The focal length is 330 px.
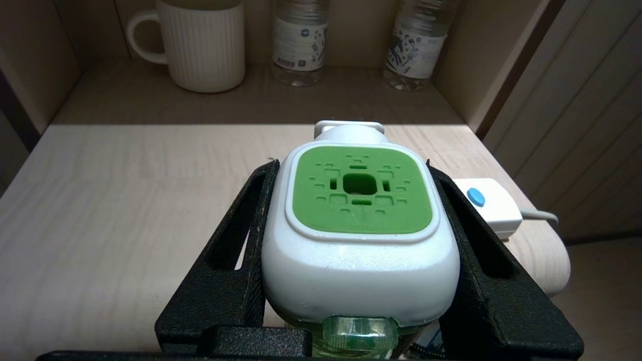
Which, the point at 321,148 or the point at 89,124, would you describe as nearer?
the point at 321,148

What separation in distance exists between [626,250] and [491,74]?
1.41m

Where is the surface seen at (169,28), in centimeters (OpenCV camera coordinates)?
(-16.1, -16.6, 34.2)

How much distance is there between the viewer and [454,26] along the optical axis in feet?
1.43

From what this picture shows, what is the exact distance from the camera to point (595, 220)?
3.720 feet

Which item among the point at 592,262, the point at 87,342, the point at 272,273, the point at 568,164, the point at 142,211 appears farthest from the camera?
the point at 592,262

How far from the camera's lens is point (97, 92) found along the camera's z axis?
0.37m

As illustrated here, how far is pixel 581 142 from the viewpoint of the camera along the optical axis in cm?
79.5

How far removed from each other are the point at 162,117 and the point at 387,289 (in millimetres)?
352

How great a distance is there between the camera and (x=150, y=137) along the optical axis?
0.32 m

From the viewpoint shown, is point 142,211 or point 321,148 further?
point 142,211

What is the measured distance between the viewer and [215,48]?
359 mm

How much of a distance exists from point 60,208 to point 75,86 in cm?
19.2

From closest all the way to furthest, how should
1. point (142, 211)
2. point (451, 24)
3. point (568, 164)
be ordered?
point (142, 211) → point (451, 24) → point (568, 164)

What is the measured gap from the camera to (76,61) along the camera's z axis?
1.238 ft

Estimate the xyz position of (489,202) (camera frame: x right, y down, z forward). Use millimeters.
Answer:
(142, 15, 274)

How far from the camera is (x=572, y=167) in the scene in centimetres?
87.0

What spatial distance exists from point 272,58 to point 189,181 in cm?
21.8

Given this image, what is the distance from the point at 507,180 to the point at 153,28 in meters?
0.42

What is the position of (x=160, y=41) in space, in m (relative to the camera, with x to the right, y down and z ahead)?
(-0.188, -0.168, 0.379)

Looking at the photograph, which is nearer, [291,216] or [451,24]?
[291,216]

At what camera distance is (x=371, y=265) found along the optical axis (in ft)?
0.21

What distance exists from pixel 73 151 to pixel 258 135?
0.17 meters
